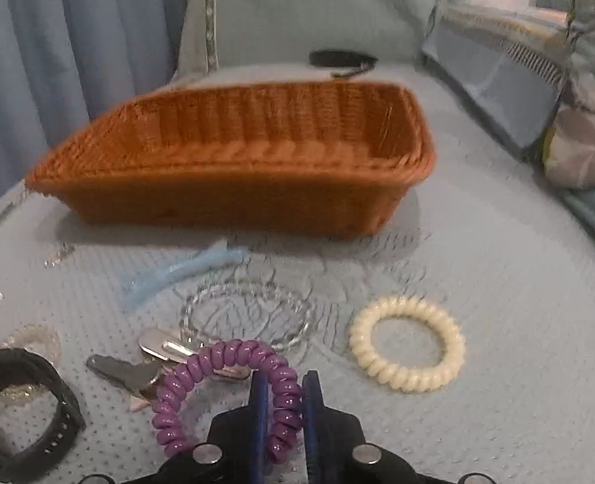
The empty brown wicker basket at (x=241, y=174) has a depth from the camera of 18.0 cm.
Of pixel (x=218, y=78) and pixel (x=326, y=220), the one sitting further away is pixel (x=218, y=78).
Between pixel (x=326, y=220) and the empty brown wicker basket at (x=241, y=174), the distance is 6.0 cm.
The z-distance from the camera to pixel (x=175, y=226) is 25.0 cm.
In this photo, of pixel (x=471, y=15) and pixel (x=237, y=144), the more distant one is pixel (x=471, y=15).
